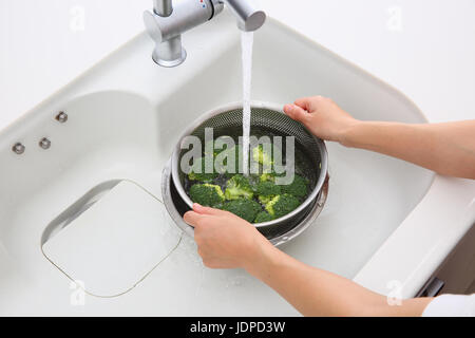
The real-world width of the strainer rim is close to 21.7 cm.
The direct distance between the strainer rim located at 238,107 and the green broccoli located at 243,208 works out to 15.8 cm.
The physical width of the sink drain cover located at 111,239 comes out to 19.0 cm.
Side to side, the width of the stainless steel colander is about 21.1 cm.
